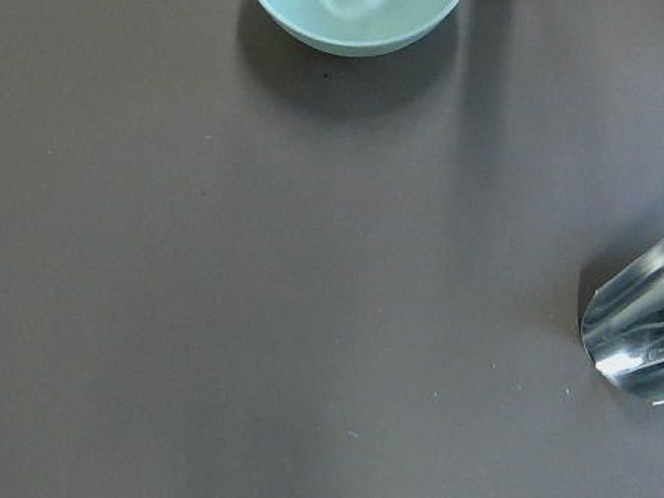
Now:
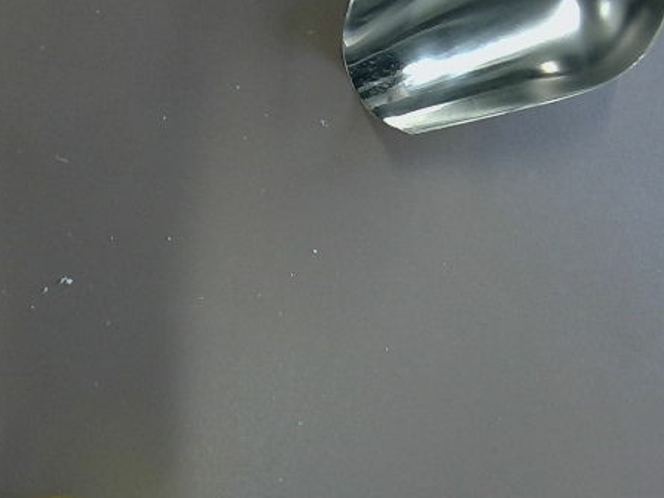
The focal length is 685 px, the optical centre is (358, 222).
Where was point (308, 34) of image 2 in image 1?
[549, 320]
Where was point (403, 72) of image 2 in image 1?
[637, 353]
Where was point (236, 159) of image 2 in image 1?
[497, 428]
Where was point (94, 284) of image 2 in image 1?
out of view
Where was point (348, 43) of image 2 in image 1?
[585, 327]
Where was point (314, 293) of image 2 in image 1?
out of view
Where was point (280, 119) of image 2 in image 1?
[530, 392]
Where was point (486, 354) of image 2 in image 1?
out of view
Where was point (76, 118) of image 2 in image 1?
[366, 398]
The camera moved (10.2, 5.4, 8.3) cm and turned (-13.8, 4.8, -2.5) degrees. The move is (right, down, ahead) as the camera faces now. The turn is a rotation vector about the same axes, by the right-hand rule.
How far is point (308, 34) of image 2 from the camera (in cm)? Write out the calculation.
In image 1: (549, 320)
Lens distortion: small
Corrected for the turn = (549, 320) rotated by (13.8, -4.8, 2.5) degrees = (486, 161)
Parallax in x = 486 - 308 = 178 px
Pixels from centre = 486 - 358 = 128 px
Depth = (focal length * move right - pixels from centre * move ahead) / parallax = (685 * 10.2 - 128 * 8.3) / 178 = (6987 - 1062.4) / 178 = 5924.6 / 178 = 33.3 cm
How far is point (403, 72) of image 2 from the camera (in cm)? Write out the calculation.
In image 1: (637, 353)
Lens distortion: small
Corrected for the turn = (637, 353) rotated by (13.8, -4.8, 2.5) degrees = (566, 195)
Parallax in x = 566 - 403 = 163 px
Pixels from centre = 566 - 358 = 208 px
Depth = (focal length * move right - pixels from centre * move ahead) / parallax = (685 * 10.2 - 208 * 8.3) / 163 = (6987 - 1726.4) / 163 = 5260.6 / 163 = 32.3 cm
